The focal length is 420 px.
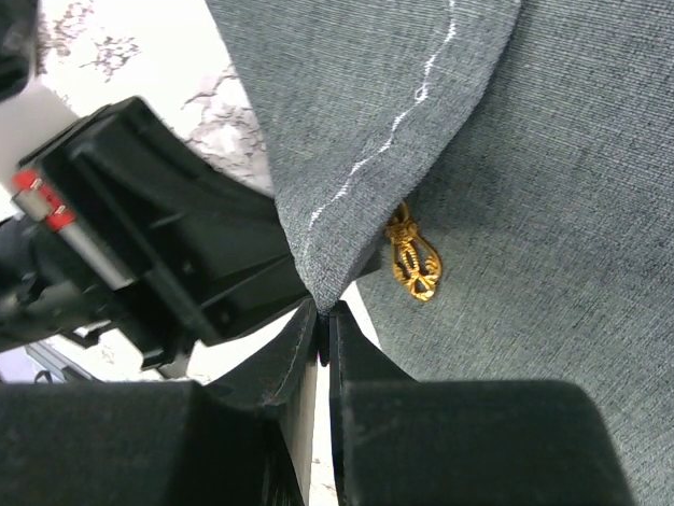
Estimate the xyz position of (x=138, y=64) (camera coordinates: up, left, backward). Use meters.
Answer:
(0.124, 0.130, -0.276)

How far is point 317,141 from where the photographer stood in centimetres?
18.7

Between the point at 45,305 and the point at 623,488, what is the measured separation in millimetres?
190

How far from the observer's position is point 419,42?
15.7 centimetres

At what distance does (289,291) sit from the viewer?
0.616ft

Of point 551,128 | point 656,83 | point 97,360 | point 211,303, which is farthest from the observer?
point 97,360

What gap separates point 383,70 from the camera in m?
0.168

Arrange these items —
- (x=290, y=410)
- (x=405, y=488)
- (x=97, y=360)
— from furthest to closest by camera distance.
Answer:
(x=97, y=360) → (x=290, y=410) → (x=405, y=488)

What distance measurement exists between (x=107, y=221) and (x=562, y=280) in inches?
6.55

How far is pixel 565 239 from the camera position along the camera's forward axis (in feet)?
0.504

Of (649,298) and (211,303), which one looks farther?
(211,303)

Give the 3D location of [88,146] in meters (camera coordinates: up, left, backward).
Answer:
(0.034, 0.079, -0.134)

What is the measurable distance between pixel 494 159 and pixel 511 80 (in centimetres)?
2.8

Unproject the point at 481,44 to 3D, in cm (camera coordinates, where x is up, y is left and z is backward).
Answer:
(7.2, -5.0, -14.5)

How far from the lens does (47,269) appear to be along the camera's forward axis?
0.519 feet

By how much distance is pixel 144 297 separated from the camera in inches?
6.52

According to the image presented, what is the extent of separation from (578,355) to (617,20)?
11.9cm

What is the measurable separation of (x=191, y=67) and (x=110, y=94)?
4.04 inches

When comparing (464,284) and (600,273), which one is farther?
(464,284)

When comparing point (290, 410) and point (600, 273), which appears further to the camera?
point (600, 273)

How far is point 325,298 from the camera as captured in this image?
134 mm

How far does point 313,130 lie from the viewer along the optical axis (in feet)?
0.616

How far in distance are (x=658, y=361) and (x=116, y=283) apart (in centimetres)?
19.6
